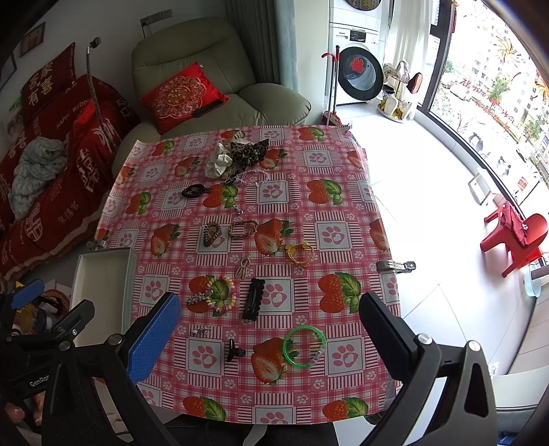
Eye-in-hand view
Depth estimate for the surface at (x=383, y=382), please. 10.7 inches.
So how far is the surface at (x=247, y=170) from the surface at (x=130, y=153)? 18.8 inches.
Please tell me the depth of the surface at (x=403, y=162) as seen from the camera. 53.0 inches.
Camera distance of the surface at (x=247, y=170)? 21.0 inches.
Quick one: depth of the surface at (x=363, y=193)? 18.9 inches.
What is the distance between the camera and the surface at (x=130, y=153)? 24.1 inches.
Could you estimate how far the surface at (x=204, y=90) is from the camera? 36.2 inches.
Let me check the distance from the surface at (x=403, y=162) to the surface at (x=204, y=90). 58.7 inches.
